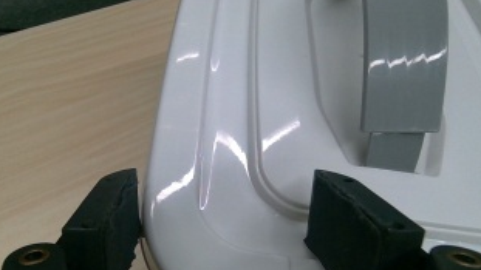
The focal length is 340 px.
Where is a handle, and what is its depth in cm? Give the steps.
Position in the image: (402, 70)
Edges: (364, 82), (444, 82)
Apparent span = 444 − 364 = 80 px
Physical span ≈ 3.0 cm
Distance = focal length × physical span / apparent span = 340 × 3.0 / 80 = 12.8 cm
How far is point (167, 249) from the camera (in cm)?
9.4
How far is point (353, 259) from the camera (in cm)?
7.9
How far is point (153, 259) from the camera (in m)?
0.09
